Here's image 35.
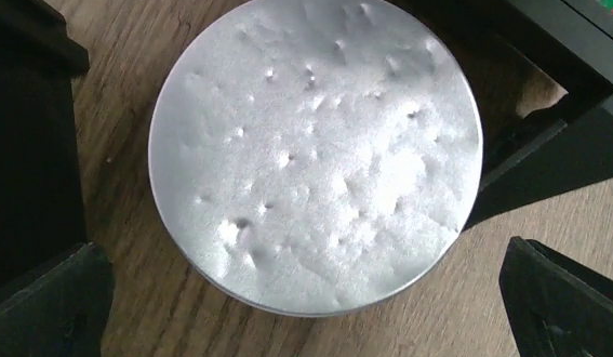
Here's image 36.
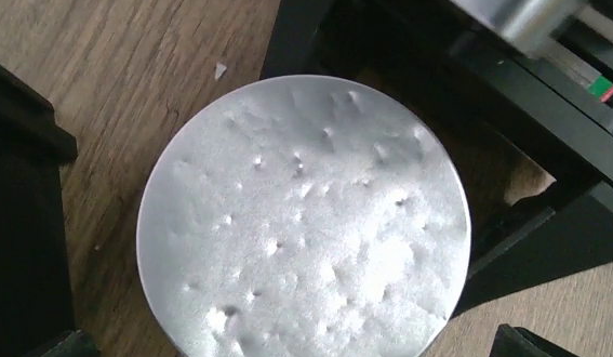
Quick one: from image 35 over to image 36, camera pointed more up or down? Up.
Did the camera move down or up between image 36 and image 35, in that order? Down.
